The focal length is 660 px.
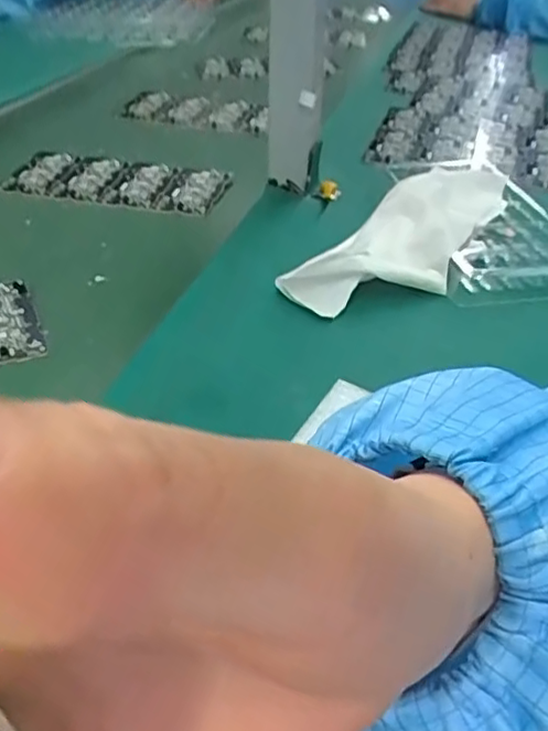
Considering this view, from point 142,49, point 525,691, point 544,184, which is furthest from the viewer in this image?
point 142,49

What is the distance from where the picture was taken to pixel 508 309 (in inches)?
19.90

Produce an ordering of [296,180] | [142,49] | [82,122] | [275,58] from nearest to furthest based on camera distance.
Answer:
[275,58] → [296,180] → [82,122] → [142,49]

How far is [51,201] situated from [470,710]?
0.628m

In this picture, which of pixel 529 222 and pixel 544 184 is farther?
pixel 544 184

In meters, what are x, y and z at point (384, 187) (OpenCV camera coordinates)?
(0.110, -0.177, 0.659)

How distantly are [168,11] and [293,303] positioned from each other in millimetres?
904

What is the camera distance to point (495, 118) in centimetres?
88.9

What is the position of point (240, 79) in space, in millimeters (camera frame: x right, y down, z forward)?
(-53, -456, 1063)

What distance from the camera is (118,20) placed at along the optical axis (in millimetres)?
1171

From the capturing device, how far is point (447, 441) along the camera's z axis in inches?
5.62

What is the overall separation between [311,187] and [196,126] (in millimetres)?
280

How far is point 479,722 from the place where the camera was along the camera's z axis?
13.2 cm

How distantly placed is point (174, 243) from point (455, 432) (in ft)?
2.066

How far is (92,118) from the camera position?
2.861 ft

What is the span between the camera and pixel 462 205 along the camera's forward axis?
23.09 inches

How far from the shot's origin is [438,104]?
900 mm

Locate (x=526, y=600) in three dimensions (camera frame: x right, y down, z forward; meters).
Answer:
(0.051, 0.047, 0.131)

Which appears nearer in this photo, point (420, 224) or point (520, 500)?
point (520, 500)

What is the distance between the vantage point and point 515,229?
588 mm

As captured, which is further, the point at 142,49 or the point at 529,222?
the point at 142,49

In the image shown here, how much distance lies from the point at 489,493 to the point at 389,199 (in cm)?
45.5

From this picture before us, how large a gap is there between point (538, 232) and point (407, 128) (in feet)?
0.947
